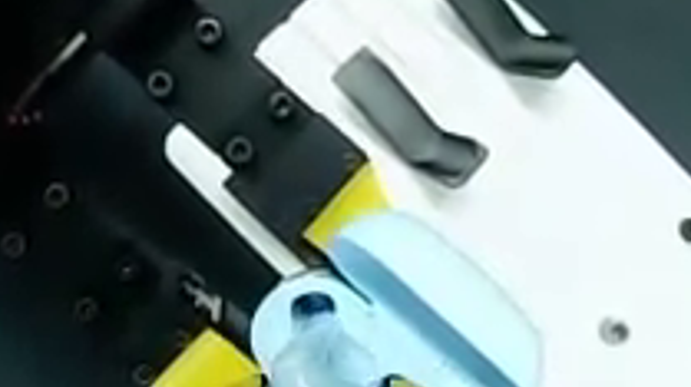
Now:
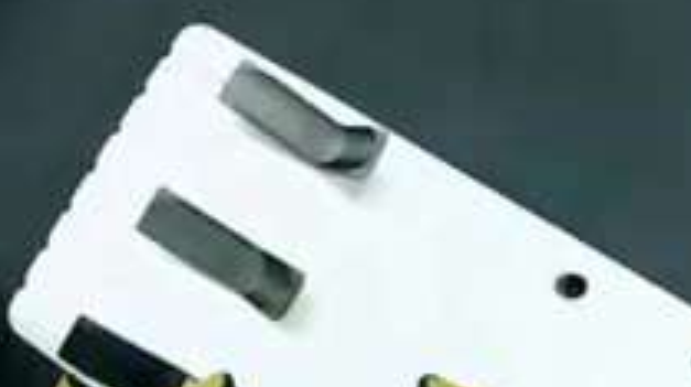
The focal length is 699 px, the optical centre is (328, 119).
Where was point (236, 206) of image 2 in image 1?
[423, 83]
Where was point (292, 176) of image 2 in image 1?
[476, 71]
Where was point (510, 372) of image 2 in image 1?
[626, 296]
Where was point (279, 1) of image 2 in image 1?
out of view
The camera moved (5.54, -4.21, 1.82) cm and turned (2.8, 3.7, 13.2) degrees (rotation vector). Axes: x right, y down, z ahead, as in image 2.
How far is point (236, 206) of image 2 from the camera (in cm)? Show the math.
Same point in image 1: (423, 83)
Lens distortion: small
Corrected for the turn = (423, 83) rotated by (-2.8, -3.7, -13.2) degrees = (371, 102)
Disparity in x = 371 - 236 = 135 px
Pixels from centre = 371 - 328 = 43 px
Depth = (focal length * move right - pixels from centre * move ahead) / disparity = (699 * 5.54 - 43 * 1.82) / 135 = (3872.46 - 78.26) / 135 = 3794.2 / 135 = 28.1 cm
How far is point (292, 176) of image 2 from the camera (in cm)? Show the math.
Same point in image 1: (476, 71)
Lens distortion: small
Corrected for the turn = (476, 71) rotated by (-2.8, -3.7, -13.2) degrees = (419, 78)
Disparity in x = 419 - 292 = 127 px
Pixels from centre = 419 - 328 = 91 px
Depth = (focal length * move right - pixels from centre * move ahead) / disparity = (699 * 5.54 - 91 * 1.82) / 127 = (3872.46 - 165.62) / 127 = 3706.84 / 127 = 29.2 cm
